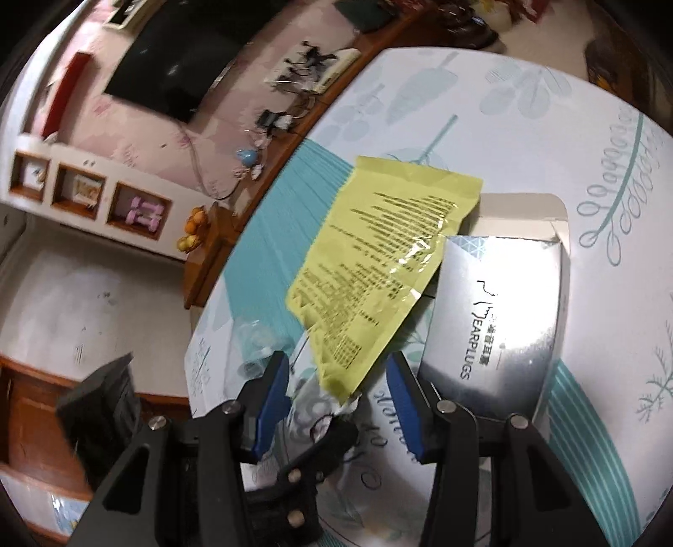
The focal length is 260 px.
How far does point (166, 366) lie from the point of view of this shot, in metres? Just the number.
1.834

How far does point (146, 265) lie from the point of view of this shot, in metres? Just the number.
2.369

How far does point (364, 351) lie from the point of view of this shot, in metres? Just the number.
0.142

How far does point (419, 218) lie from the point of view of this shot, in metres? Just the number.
0.137

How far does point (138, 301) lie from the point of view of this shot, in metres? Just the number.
2.017

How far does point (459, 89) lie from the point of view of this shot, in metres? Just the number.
0.146

